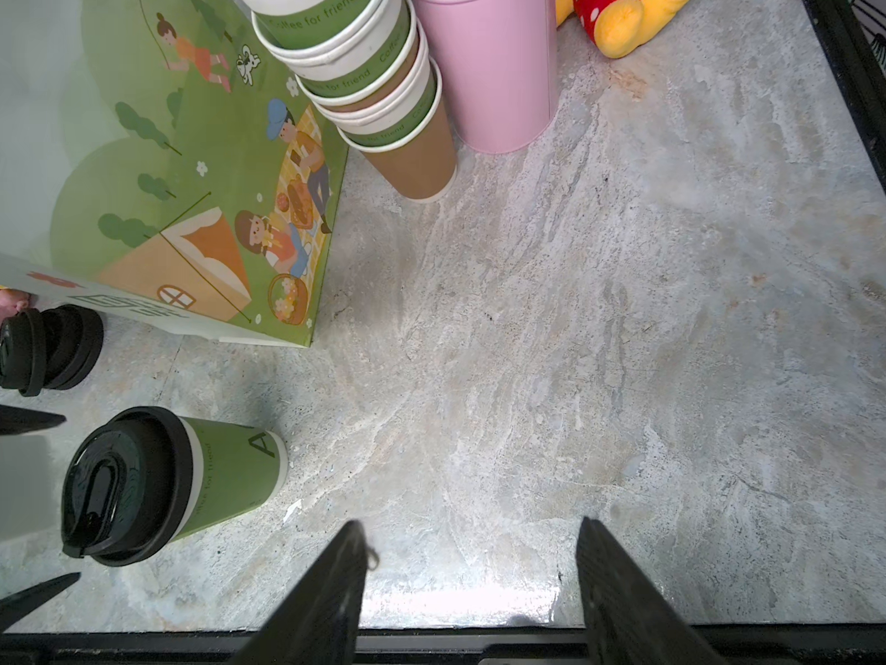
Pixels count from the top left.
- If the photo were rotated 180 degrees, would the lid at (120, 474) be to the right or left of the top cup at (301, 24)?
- right
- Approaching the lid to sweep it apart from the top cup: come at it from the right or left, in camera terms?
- right
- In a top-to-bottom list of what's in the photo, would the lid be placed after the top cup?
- yes
